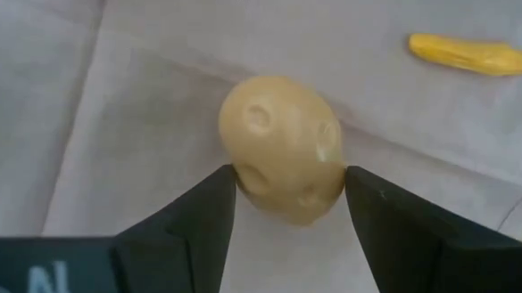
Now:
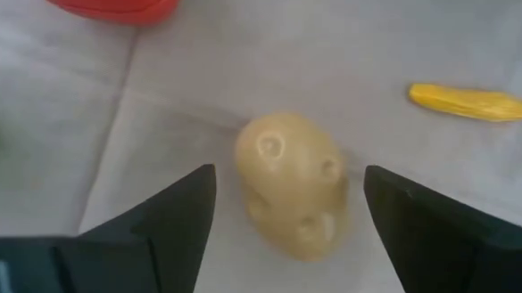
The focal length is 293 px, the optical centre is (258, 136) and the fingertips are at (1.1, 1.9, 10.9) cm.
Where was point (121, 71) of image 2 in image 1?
[94, 9]
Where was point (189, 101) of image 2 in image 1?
[172, 46]
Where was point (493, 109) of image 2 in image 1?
[495, 60]
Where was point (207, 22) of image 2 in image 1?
out of view
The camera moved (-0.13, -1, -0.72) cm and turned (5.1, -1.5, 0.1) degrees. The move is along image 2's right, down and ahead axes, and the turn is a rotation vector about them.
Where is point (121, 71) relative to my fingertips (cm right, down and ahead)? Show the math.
Same point in image 1: (94, 9)
Lens distortion: small
With the camera's turn undone = (94, 9) rotated by (-5.1, 1.5, -0.1) degrees = (109, 41)
Disparity in y = 41 - 71 = -30 px
Pixels from centre = 41 - 136 = -95 px
Depth = (focal length * move down - pixels from centre * move ahead) / disparity = (293 * (-1) - (-95) * (-0.72)) / (-30) = (-293 - 68.4) / (-30) = -361.4 / (-30) = 12.0 cm
Right of the camera = (x - centre x) * depth / focal length = (121 - 258) * 12.0 / 293 = -5.6 cm
Down from the camera = (y - centre y) * depth / focal length = (71 - 136) * 12.0 / 293 = -2.7 cm
Offset = (right, down, depth) - fingertips = (-5.6, -2.7, 12.0) - (1.1, 1.9, 10.9) = (-6.7, -4.6, 1.1) cm
Between the fingers? no
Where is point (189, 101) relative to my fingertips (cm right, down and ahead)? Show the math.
Same point in image 1: (172, 46)
Lens distortion: small
With the camera's turn undone = (172, 46) rotated by (-5.1, 1.5, -0.1) degrees = (182, 75)
Disparity in y = 75 - 101 = -26 px
Pixels from centre = 75 - 136 = -61 px
Depth = (focal length * move down - pixels from centre * move ahead) / disparity = (293 * (-1) - (-61) * (-0.72)) / (-26) = (-293 - 43.92) / (-26) = -336.92 / (-26) = 13.0 cm
Right of the camera = (x - centre x) * depth / focal length = (189 - 258) * 13.0 / 293 = -3.1 cm
Down from the camera = (y - centre y) * depth / focal length = (101 - 136) * 13.0 / 293 = -1.6 cm
Offset = (right, down, depth) - fingertips = (-3.1, -1.6, 13.0) - (1.1, 1.9, 10.9) = (-4.2, -3.5, 2.1) cm
Between the fingers? no
